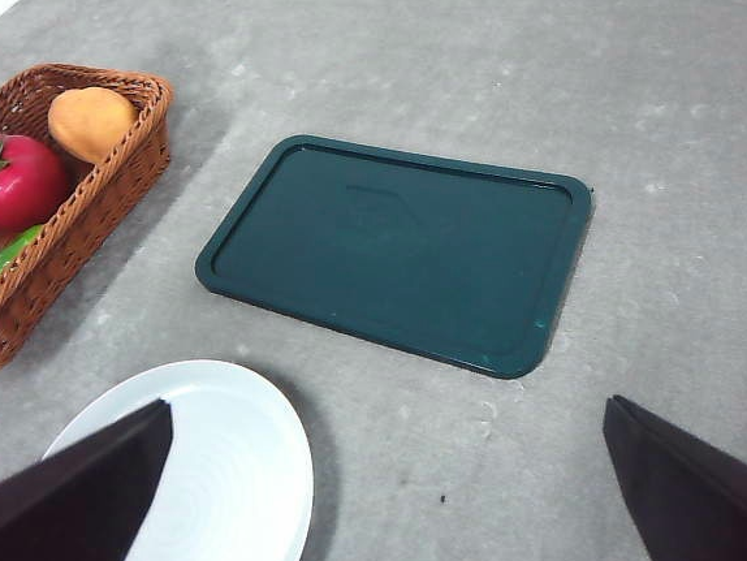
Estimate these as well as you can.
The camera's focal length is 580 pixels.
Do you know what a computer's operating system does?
It manages the computer's hardware and lets other programs run on it.
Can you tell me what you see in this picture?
I see a dark green tray, a white plate and a woven basket of produce on a grey surface.
Which of the two, the woven basket located at x=85, y=232 or the dark green tray located at x=397, y=253, is closer to the fingers of the gripper?
The dark green tray
In this wrist-cam shot, is the pale grey plate located at x=241, y=487 on the left or the right side of the fingers?
Left
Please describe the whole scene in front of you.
An empty dark green tray lies in the middle of a grey, slightly marked surface, with a white plate nearer to me on the left. At the left edge is a brown woven basket holding a round red item, a yellow-orange item and something green. Two dark gripper fingers reach in from the lower corners of my view.
Give the along-axis distance from the fingertip plane to the pale grey plate located at x=241, y=487.
17.1cm
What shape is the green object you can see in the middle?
It is a rectangle with rounded corners.
